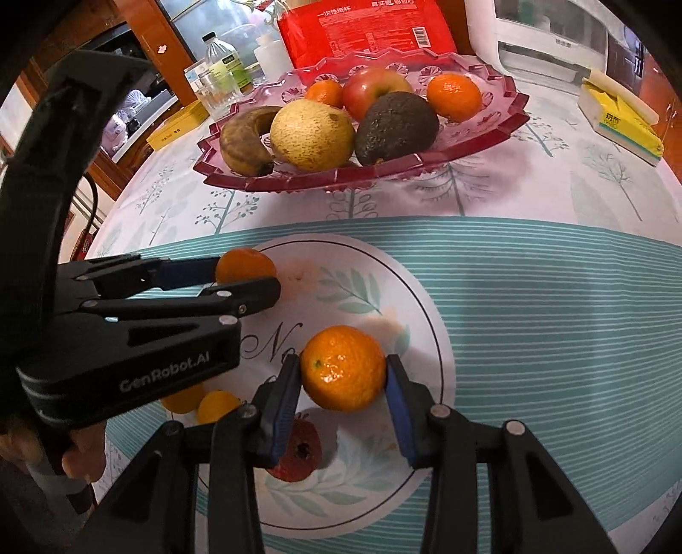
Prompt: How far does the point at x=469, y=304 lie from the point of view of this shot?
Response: about 135 mm

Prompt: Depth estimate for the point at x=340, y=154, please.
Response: about 172 mm

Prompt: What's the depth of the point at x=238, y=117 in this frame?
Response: about 165 mm

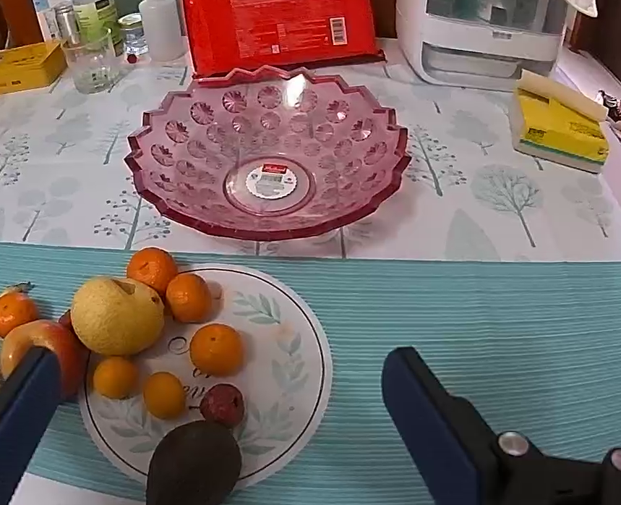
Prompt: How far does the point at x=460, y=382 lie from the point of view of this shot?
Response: about 335 mm

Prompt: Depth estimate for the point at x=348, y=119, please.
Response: about 481 mm

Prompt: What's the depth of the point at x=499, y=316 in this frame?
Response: about 375 mm

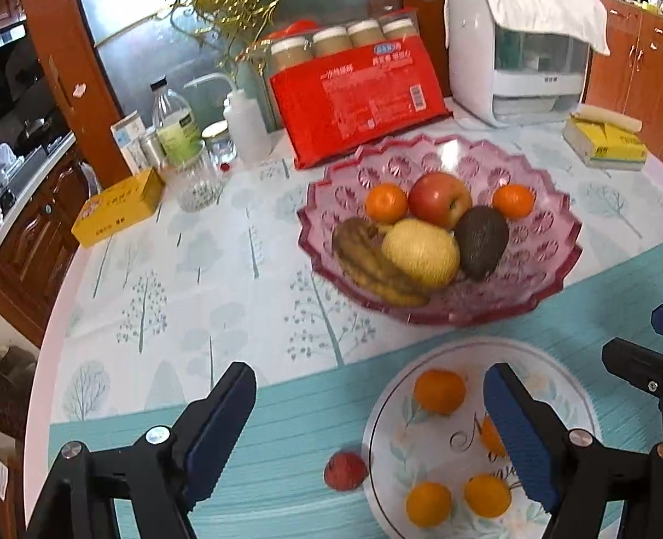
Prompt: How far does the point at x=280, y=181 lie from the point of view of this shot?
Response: about 499 mm

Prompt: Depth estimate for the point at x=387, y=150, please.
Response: about 391 mm

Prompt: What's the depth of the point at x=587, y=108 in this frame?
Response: about 374 mm

